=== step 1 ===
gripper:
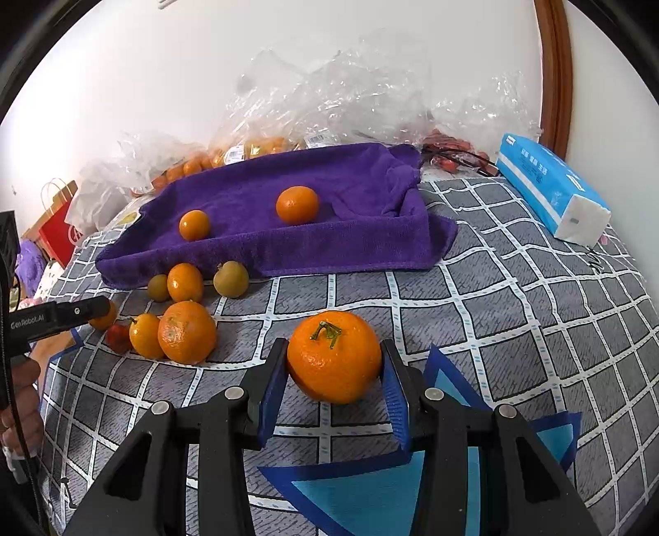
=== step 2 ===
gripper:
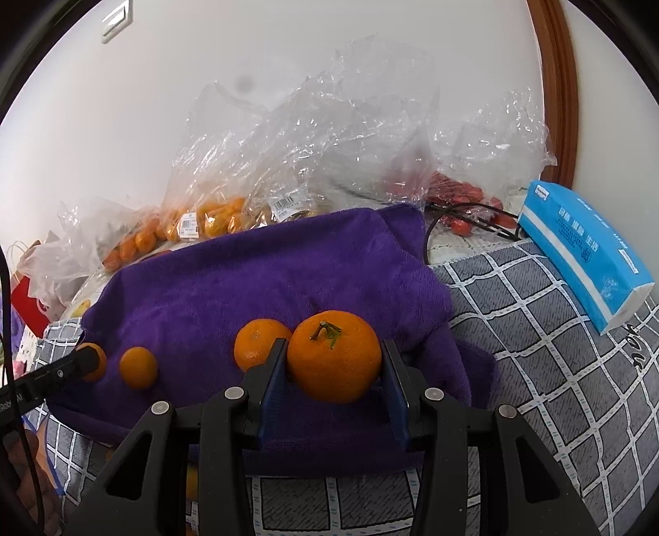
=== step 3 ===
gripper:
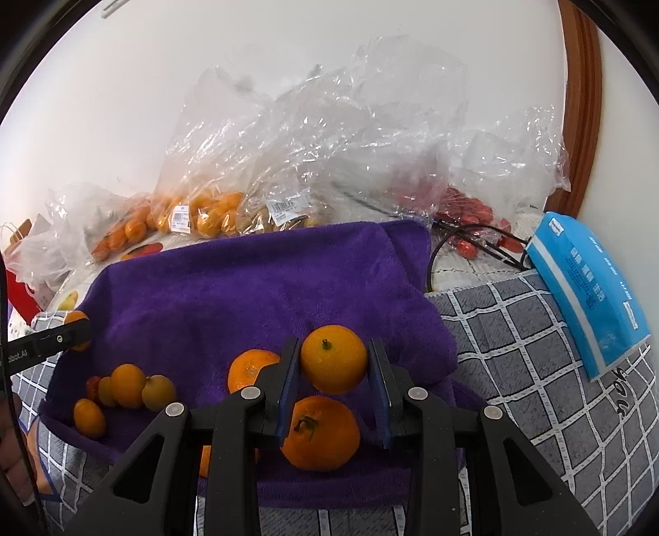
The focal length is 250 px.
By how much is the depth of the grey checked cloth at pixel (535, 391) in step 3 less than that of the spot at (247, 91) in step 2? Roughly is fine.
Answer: 16 cm
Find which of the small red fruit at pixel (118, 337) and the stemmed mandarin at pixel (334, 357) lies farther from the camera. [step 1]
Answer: the small red fruit
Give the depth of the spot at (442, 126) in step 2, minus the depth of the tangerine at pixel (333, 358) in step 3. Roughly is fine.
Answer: 21 cm
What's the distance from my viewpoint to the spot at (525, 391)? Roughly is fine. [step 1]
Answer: 10 cm
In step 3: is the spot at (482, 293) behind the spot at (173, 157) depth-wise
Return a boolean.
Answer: false
